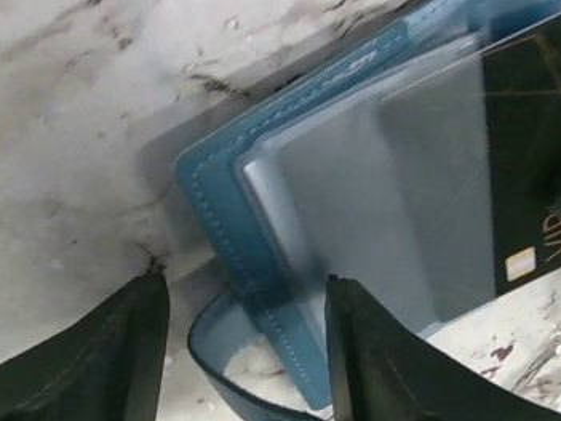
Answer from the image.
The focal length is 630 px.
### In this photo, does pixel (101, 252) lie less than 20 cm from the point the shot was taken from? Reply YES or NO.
YES.

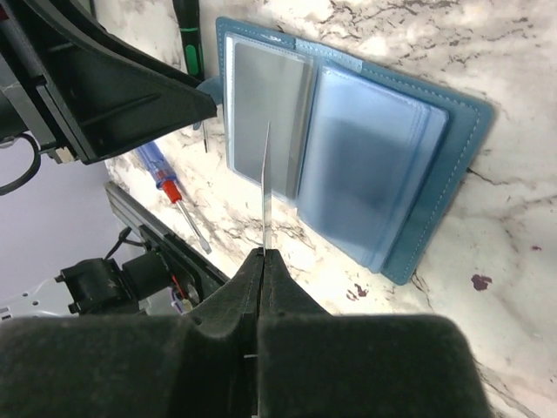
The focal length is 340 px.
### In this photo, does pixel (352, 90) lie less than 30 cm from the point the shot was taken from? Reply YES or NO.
YES.

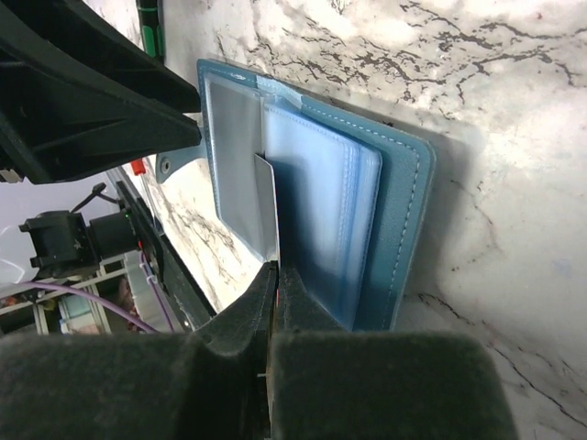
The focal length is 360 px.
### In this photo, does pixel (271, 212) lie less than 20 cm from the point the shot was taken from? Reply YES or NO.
YES.

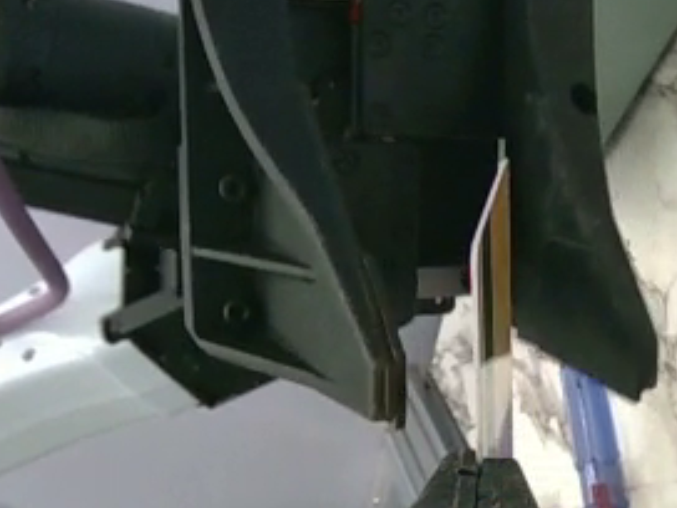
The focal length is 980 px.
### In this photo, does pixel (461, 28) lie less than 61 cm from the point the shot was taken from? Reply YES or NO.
YES.

